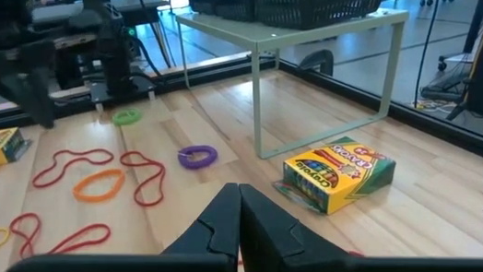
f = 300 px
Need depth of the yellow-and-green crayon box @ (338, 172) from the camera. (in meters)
0.315 meters
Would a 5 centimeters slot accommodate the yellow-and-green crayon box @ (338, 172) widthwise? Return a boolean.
false
